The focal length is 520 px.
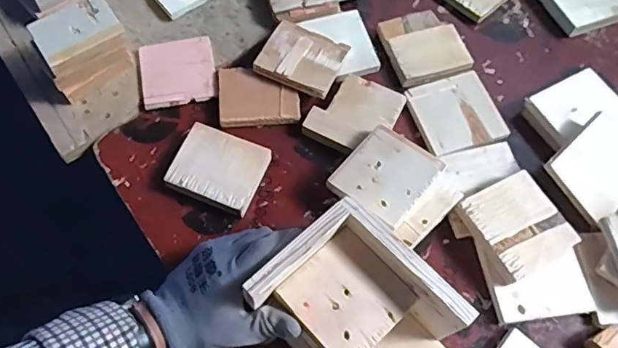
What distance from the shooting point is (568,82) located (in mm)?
608

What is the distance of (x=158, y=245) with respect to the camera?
511 mm

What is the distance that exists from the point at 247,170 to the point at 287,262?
14.5 cm

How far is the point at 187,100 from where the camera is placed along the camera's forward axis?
0.586 metres

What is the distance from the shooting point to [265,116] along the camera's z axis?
1.866 feet

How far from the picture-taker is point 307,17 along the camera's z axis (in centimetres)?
63.8

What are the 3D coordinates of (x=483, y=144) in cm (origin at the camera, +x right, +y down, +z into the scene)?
(19.0, -3.3, 58.6)

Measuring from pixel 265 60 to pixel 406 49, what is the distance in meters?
0.168

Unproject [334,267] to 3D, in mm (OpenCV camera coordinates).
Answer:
(21, 83, 458)

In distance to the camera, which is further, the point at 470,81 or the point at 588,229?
the point at 470,81

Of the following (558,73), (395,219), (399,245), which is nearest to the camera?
(399,245)

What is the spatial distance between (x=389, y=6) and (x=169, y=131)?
327mm

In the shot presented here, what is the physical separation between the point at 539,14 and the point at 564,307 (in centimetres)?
36.9

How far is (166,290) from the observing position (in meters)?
0.461

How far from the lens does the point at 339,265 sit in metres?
0.459

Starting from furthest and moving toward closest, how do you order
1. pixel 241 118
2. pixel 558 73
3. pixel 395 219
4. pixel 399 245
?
pixel 558 73, pixel 241 118, pixel 395 219, pixel 399 245

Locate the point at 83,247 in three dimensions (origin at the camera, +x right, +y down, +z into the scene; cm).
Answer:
(-54.2, 17.7, 119.2)

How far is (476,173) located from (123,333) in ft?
1.271

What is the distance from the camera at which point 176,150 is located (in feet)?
1.786

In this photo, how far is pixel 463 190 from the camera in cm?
55.4

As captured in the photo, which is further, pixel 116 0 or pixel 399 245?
pixel 116 0

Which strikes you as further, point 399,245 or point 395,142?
point 395,142

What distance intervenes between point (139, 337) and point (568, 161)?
1.475 feet
